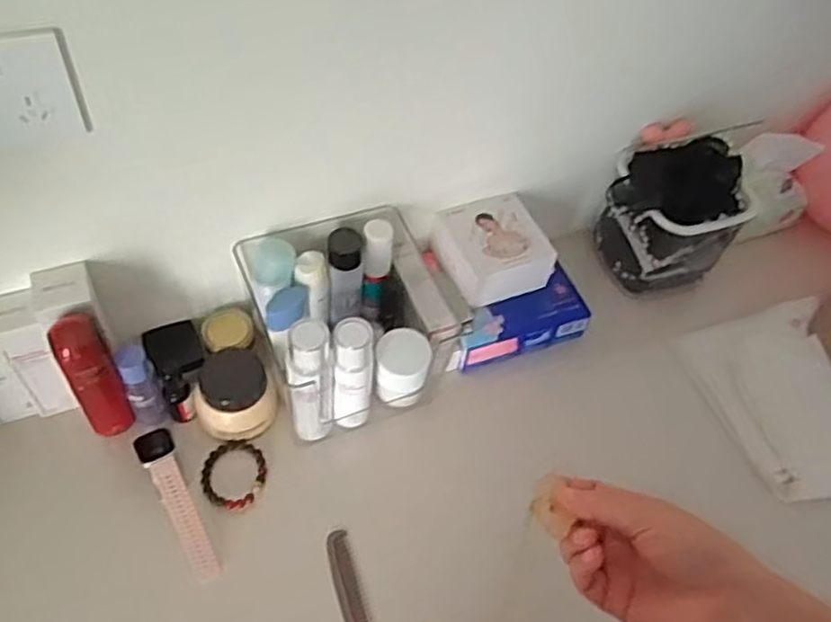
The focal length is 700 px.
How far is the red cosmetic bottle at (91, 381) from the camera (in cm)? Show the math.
Endpoints: (64, 314), (118, 434)
Actual span ≈ 12.4 cm
Apparent span = √((118 - 64)² + (434 - 314)²) = 132 px
Depth = focal length × actual span / apparent span = 700 × 12.4 / 132 = 65.8 cm
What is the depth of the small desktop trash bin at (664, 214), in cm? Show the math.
Endpoints: (597, 217), (753, 217)
Actual span ≈ 19.2 cm
Apparent span = 753 - 597 = 156 px
Depth = focal length × actual span / apparent span = 700 × 19.2 / 156 = 86.2 cm
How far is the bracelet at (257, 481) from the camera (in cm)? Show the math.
Endpoints: (235, 440), (235, 510)
Actual span ≈ 7.0 cm
Apparent span = 510 - 440 = 70 px
Depth = focal length × actual span / apparent span = 700 × 7.0 / 70 = 70.0 cm
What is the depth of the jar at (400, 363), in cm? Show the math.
Endpoints: (403, 327), (403, 407)
Actual span ≈ 8.6 cm
Apparent span = 407 - 327 = 80 px
Depth = focal length × actual span / apparent span = 700 × 8.6 / 80 = 75.2 cm
